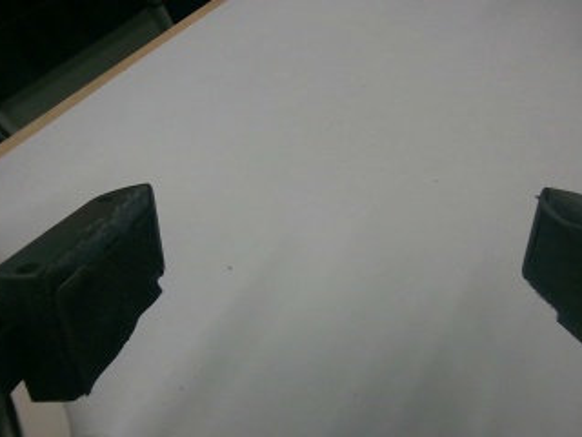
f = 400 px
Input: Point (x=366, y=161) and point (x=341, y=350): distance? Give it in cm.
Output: Roughly 10.3 cm.
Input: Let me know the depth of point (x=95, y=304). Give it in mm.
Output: Roughly 74 mm.
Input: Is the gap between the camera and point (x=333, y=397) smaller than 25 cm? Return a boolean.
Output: True
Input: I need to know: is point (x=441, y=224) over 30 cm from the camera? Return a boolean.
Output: False
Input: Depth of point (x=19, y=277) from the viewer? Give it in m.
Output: Roughly 0.063 m.
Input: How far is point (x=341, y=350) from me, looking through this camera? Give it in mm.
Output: Roughly 141 mm.
